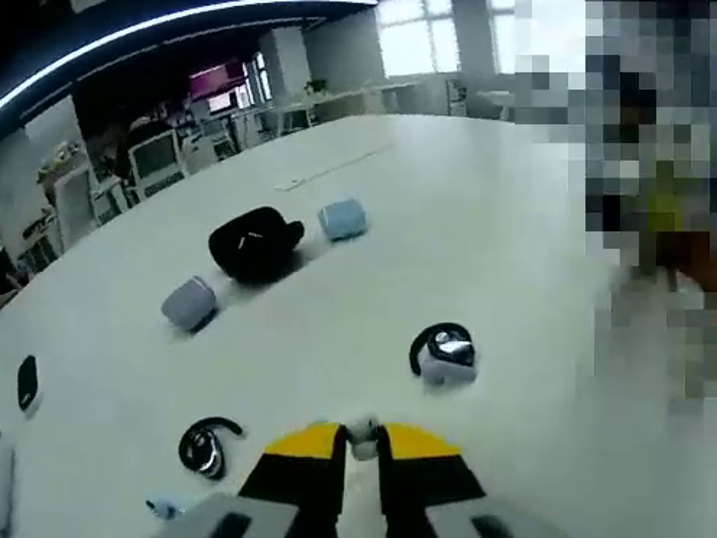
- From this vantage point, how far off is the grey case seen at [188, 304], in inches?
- I'd say 9.6 in.
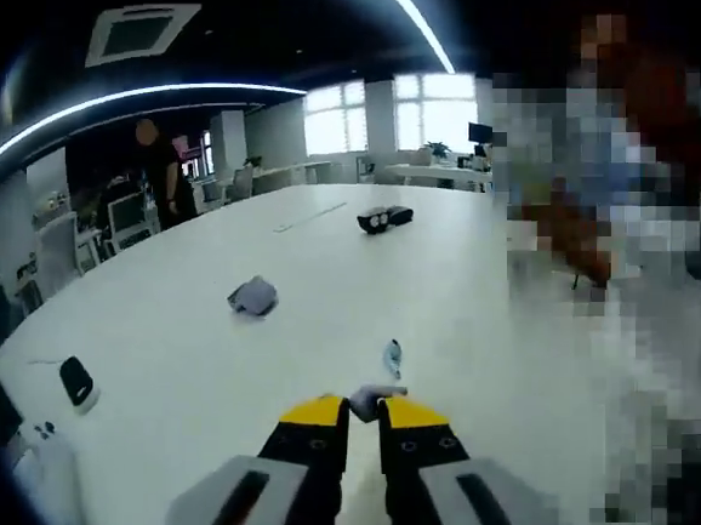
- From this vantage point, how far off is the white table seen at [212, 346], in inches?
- I'd say 9.2 in.
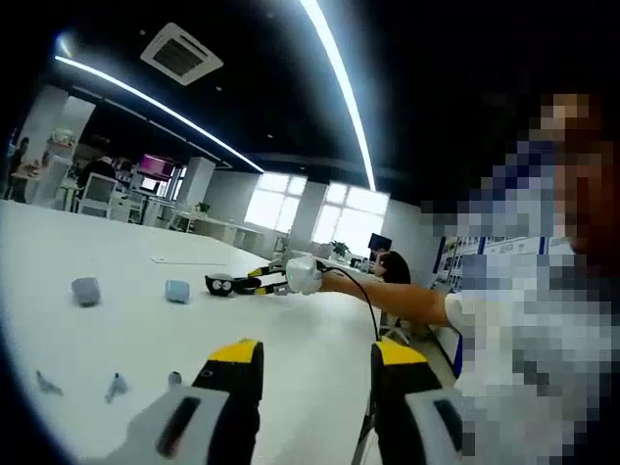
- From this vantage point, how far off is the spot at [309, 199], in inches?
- I'd say 210.7 in.
